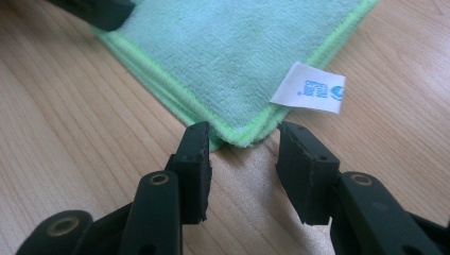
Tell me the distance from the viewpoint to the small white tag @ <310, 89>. Around 9.5 cm.
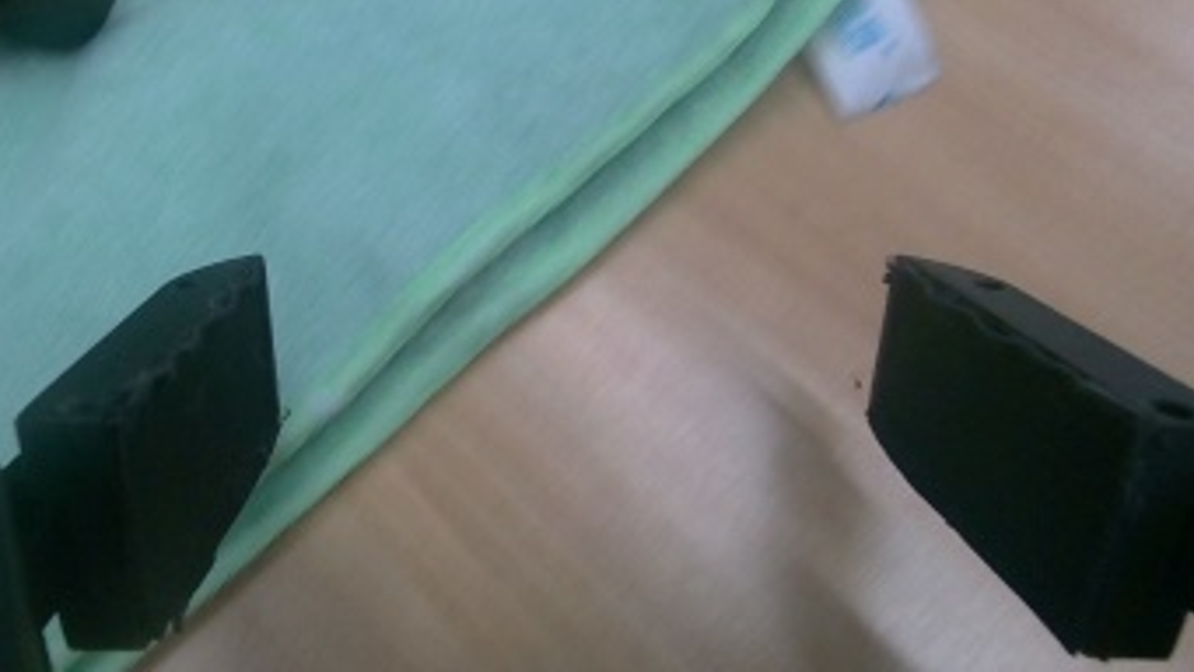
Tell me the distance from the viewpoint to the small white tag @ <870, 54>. Around 14.3 cm.
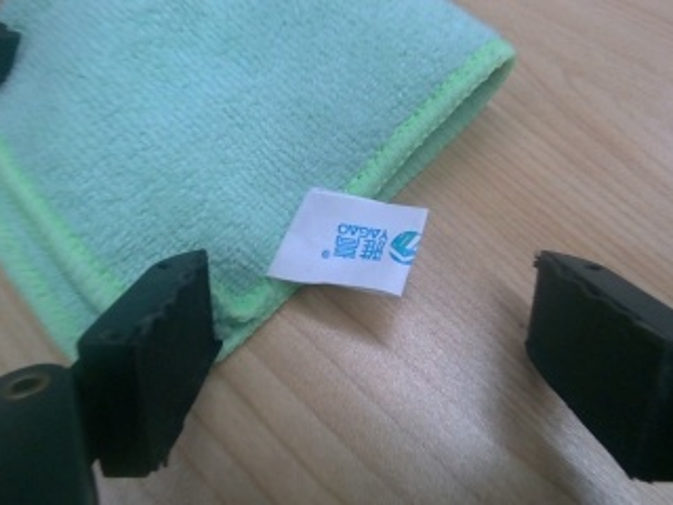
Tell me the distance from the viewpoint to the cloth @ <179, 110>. Around 10.2 cm.
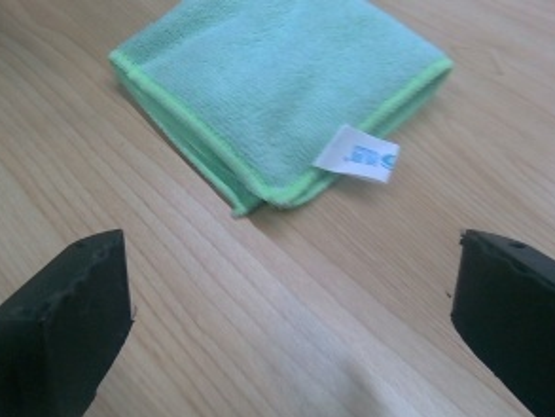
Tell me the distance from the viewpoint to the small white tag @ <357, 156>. Around 18.1 cm.
